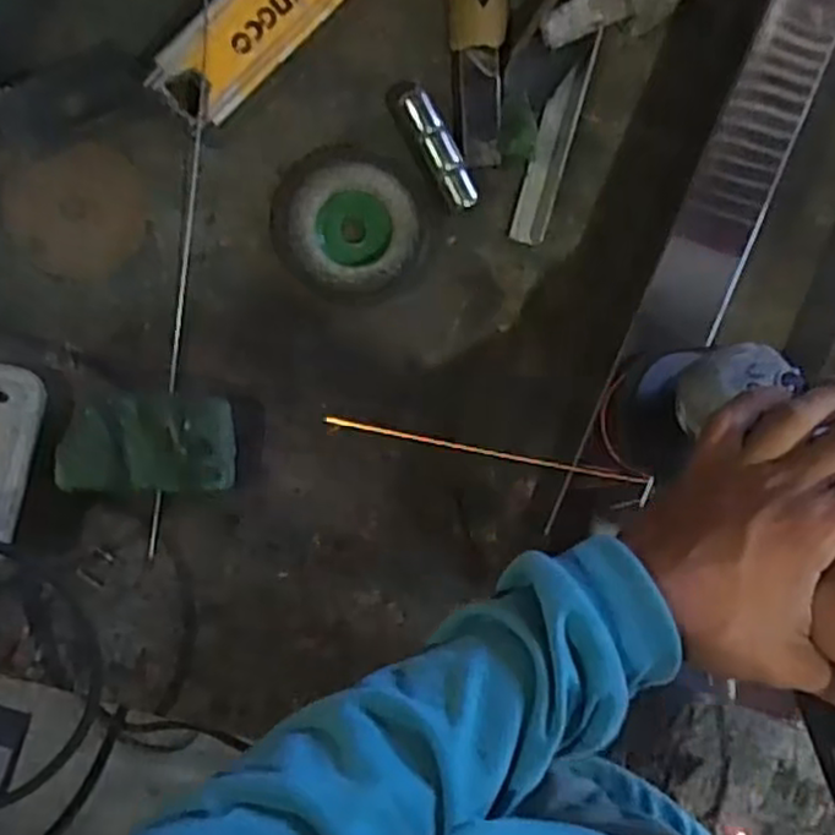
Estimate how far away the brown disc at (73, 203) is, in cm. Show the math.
Edges: (0, 207), (148, 207)
Actual size: about 9.0 cm
Size in pixels = 148 - 0 = 148 px
Focal length: about 840 px
Distance = focal length * actual size / size in pixels = 840 * 9.0 / 148 = 51.1 cm
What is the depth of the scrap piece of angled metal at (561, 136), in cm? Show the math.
Edges: (595, 33), (532, 246)
Actual size: about 14.3 cm
Size in pixels = sqrt((595 - 532)^2 + (246 - 33)^2) = 222 px
Distance = focal length * actual size / size in pixels = 840 * 14.3 / 222 = 54.1 cm
